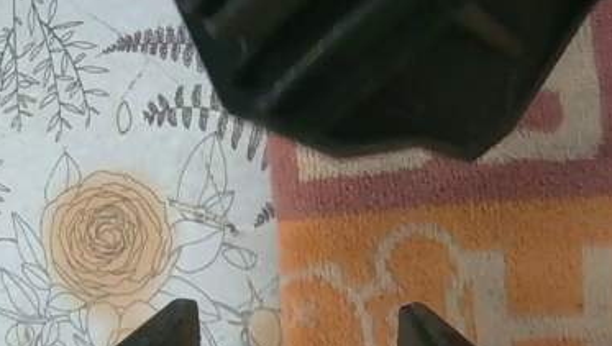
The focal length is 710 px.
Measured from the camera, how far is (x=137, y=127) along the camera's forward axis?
0.685ft

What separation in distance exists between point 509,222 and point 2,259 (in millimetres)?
148

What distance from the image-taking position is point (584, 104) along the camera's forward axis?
0.575ft

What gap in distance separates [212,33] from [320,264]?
0.114 meters

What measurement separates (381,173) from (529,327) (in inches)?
2.10

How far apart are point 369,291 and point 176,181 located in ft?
0.215

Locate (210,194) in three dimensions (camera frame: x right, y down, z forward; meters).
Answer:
(-0.027, 0.006, 0.205)

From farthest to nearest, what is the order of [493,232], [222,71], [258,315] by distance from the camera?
1. [258,315]
2. [493,232]
3. [222,71]

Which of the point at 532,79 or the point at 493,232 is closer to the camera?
the point at 532,79

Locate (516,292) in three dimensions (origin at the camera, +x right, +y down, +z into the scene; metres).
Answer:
(0.052, 0.030, 0.176)

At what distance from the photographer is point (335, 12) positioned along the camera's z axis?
0.075 meters

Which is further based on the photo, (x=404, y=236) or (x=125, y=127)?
(x=125, y=127)

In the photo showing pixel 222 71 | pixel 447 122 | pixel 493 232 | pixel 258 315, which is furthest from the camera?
pixel 258 315

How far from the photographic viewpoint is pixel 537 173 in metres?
0.176

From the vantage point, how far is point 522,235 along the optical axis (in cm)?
17.6

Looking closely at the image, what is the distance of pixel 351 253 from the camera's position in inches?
7.19

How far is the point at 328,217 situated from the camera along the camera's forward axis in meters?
0.184

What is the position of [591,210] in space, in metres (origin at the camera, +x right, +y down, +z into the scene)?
(0.070, 0.009, 0.173)

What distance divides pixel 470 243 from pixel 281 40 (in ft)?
0.375

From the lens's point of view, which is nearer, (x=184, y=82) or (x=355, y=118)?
(x=355, y=118)

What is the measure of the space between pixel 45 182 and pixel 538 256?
0.142 metres

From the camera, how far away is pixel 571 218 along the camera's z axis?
17.4 cm

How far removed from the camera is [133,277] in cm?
20.7
